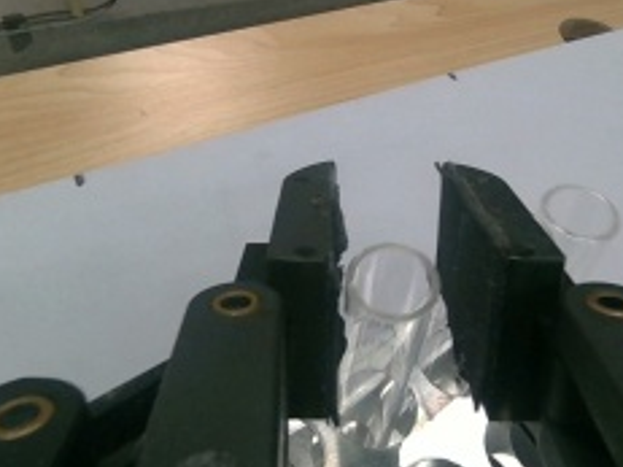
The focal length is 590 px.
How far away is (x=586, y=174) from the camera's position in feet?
0.935

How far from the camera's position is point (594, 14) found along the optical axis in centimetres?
41.9

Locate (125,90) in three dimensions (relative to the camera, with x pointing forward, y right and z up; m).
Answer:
(0.315, -0.100, 0.077)

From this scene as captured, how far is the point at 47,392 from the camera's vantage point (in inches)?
2.51

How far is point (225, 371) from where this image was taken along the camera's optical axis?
63 millimetres

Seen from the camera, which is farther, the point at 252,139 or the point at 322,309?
the point at 252,139

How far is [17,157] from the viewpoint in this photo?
0.280 meters

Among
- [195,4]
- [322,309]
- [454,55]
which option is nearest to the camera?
[322,309]

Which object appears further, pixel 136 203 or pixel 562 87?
pixel 562 87

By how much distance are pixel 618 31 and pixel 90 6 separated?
140.8 centimetres

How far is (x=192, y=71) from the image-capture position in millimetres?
330

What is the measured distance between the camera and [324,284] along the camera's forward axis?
81mm

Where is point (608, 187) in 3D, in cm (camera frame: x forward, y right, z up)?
(28.0, 14.5, 2.2)

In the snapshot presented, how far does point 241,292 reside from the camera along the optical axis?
0.077m

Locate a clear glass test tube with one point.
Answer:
(392, 287)

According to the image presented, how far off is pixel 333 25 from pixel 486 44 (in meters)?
0.103

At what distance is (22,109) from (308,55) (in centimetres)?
16.1

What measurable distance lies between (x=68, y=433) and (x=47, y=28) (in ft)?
5.128
